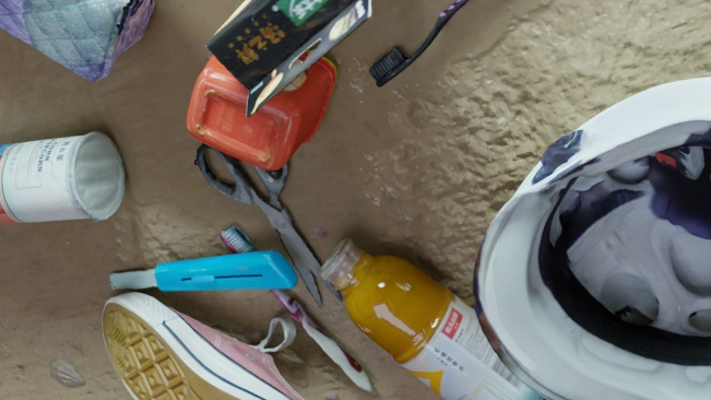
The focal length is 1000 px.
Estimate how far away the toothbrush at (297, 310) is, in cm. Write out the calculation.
Edge pixels: (225, 228), (369, 392)
True size across the view ≈ 18.2 cm
Size in the image = √((369 - 225)² + (392 - 228)²) = 218 px
Distance = focal length × true size / size in the image = 1000 × 18.2 / 218 = 83.5 cm
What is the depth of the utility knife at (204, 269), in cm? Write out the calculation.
Edge pixels: (110, 275), (295, 270)
True size across the view ≈ 15.6 cm
Size in the image = √((295 - 110)² + (275 - 270)²) = 185 px
Distance = focal length × true size / size in the image = 1000 × 15.6 / 185 = 84.3 cm
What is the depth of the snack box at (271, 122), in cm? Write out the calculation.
Edge pixels: (188, 106), (329, 106)
True size across the view ≈ 10.0 cm
Size in the image = 329 - 188 = 141 px
Distance = focal length × true size / size in the image = 1000 × 10.0 / 141 = 70.9 cm
